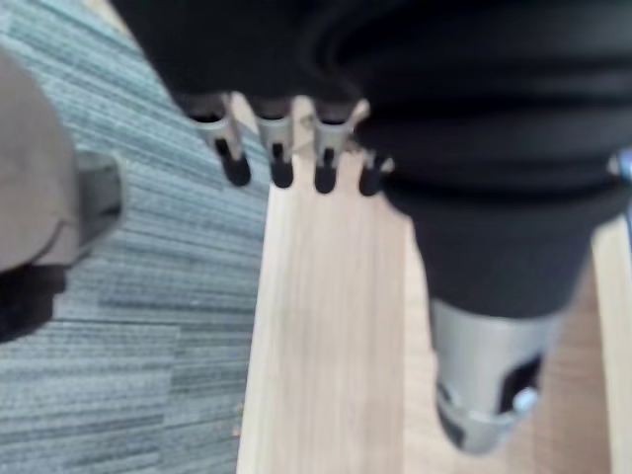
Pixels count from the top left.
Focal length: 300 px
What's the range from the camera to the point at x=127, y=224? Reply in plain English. In this image, the depth of the point at x=127, y=224 is roughly 397 mm.
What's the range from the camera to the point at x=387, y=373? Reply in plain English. In this image, the depth of the point at x=387, y=373 is roughly 624 mm.
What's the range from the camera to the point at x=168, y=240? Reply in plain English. In this image, the depth of the point at x=168, y=240 is roughly 428 mm.
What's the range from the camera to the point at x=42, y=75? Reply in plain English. In this image, the depth of the point at x=42, y=75 is roughly 353 mm.
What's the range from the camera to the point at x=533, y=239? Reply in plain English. In this image, the depth of the point at x=533, y=239 is roughly 46 mm.
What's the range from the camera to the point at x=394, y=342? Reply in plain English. In this image, the depth of the point at x=394, y=342 is roughly 652 mm.
